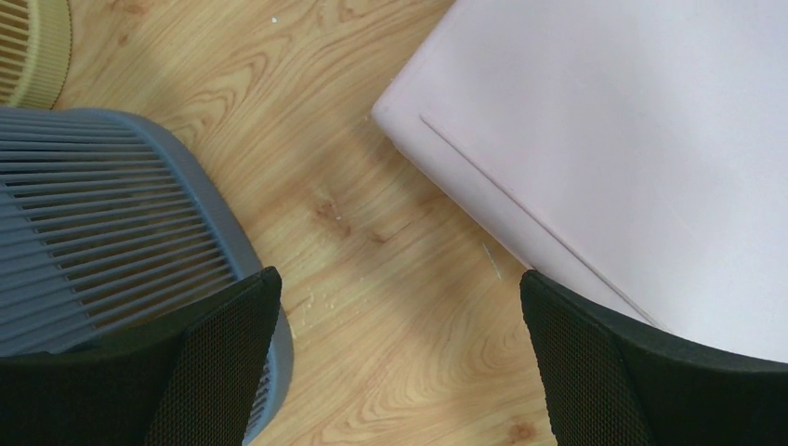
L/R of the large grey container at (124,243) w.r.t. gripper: left
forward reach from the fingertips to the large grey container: 1.0 inches
